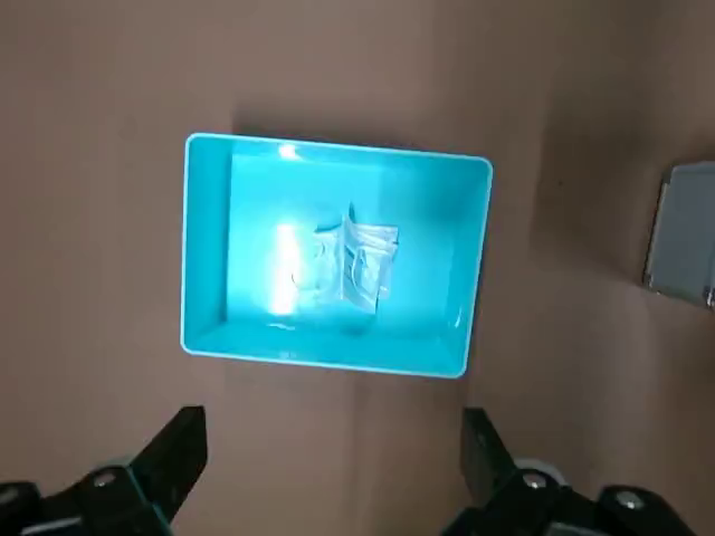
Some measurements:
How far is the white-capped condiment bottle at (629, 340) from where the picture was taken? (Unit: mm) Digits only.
not in the image
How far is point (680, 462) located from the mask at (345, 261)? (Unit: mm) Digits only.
546
